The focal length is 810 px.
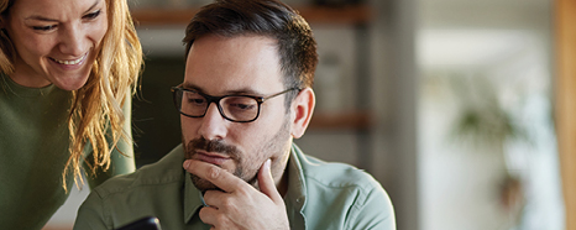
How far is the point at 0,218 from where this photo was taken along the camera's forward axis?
1477mm

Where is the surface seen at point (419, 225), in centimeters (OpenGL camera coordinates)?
(68, -57, -415)

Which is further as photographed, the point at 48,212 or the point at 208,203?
the point at 48,212

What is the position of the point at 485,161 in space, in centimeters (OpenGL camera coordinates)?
(105, -25, -430)

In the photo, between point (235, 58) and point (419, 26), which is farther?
point (419, 26)

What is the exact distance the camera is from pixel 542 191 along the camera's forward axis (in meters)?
4.30

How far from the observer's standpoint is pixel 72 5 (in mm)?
1370

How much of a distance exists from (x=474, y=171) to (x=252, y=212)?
3283mm

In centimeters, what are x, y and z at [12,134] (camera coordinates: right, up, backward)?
(-48, -3, -145)

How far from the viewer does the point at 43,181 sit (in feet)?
4.98

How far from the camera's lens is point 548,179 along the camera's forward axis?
428 cm

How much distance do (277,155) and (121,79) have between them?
323 millimetres

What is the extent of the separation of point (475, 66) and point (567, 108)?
0.56 metres

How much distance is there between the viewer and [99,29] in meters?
1.42

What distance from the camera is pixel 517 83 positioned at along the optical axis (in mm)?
4287

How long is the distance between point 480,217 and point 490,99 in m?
0.63

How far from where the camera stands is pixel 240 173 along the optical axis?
136 cm

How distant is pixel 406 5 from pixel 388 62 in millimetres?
516

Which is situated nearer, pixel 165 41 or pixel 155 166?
pixel 155 166

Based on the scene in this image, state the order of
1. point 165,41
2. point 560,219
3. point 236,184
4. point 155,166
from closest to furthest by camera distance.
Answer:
point 236,184 → point 155,166 → point 560,219 → point 165,41

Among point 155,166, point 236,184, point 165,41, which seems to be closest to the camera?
point 236,184

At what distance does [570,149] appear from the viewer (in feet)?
12.9

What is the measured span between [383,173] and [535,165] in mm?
978
